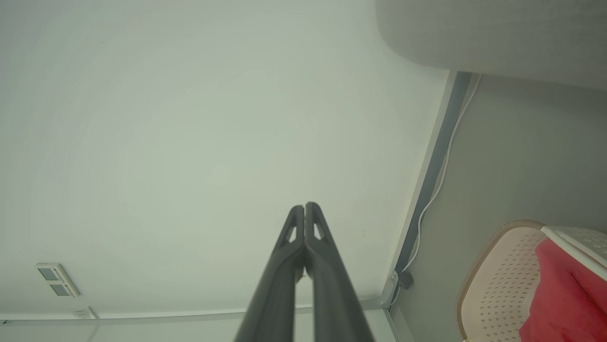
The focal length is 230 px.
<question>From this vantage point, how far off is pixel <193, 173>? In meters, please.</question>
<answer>0.686 meters</answer>
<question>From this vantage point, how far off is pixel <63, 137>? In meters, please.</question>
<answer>0.605 meters</answer>
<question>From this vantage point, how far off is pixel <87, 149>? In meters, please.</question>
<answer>0.627 meters</answer>
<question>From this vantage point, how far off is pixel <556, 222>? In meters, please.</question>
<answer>0.416 meters</answer>
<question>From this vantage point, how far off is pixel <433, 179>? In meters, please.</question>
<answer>0.758 meters</answer>
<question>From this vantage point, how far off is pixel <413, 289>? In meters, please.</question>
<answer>0.898 meters</answer>
